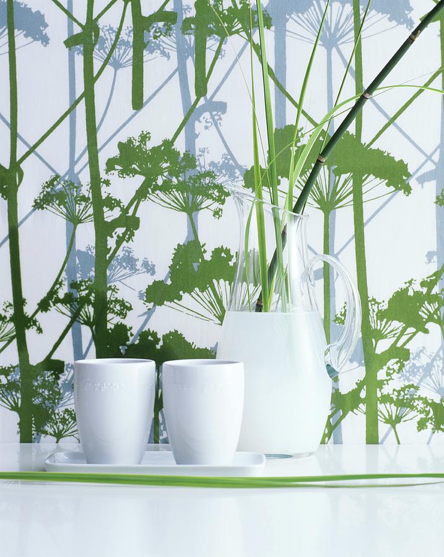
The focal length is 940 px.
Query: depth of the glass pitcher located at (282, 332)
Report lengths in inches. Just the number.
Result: 35.9
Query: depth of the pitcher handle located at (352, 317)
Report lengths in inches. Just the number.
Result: 37.1
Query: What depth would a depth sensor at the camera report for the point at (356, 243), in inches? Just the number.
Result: 40.9
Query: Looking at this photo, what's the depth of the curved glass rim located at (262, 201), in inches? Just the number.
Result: 36.7
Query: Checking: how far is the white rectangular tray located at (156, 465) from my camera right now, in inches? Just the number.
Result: 33.7
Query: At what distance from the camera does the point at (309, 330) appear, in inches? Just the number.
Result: 36.3
